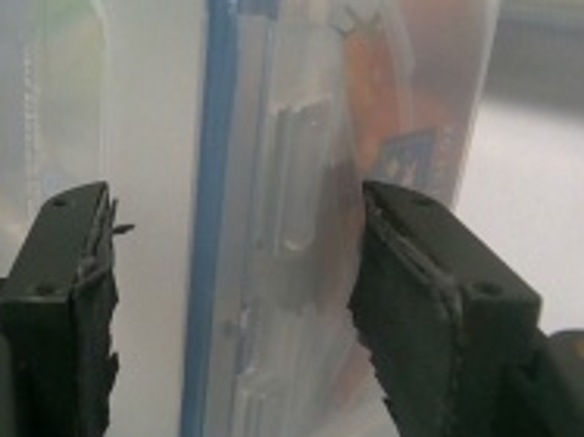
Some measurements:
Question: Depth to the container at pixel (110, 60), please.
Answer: approx. 11.1 centimetres

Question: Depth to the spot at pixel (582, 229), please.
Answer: approx. 22.3 centimetres

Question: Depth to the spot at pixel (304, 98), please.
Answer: approx. 9.1 centimetres

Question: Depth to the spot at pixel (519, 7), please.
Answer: approx. 27.0 centimetres

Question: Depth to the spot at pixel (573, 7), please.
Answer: approx. 25.6 centimetres

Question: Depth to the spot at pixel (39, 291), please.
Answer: approx. 7.0 centimetres

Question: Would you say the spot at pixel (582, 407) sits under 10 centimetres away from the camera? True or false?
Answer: true

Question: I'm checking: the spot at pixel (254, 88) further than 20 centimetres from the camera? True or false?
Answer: false

